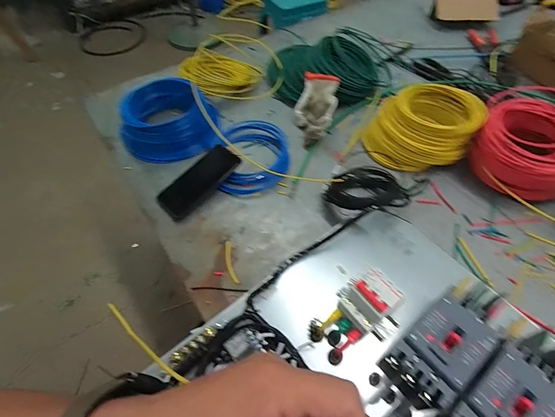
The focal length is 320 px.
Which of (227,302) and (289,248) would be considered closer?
(227,302)

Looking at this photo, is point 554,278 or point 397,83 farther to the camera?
point 397,83

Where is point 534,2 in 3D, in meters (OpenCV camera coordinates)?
(0.852, -0.681, 1.036)

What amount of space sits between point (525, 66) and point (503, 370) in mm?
783

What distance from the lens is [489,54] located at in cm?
84.9

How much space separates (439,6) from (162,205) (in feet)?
3.378

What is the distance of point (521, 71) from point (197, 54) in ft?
2.658

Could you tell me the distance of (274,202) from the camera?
587 mm

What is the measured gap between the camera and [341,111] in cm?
74.5

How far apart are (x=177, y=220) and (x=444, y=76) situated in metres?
0.744

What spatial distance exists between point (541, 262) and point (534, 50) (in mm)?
572

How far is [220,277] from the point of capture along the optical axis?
1.649ft

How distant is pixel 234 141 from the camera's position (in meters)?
0.672

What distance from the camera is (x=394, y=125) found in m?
0.608

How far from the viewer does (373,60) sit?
81.4 cm

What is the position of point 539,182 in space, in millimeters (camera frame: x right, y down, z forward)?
(458, -46, 549)

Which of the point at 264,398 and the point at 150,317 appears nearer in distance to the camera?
the point at 264,398

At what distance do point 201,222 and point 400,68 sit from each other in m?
0.664

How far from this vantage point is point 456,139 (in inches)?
23.35

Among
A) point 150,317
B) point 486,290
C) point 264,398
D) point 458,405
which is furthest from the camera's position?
point 150,317

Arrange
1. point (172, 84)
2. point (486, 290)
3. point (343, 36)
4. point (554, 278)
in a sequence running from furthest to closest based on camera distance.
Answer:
point (343, 36) → point (172, 84) → point (554, 278) → point (486, 290)

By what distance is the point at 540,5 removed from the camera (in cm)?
102.8

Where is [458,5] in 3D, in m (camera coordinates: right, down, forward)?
(0.558, -0.626, 0.966)
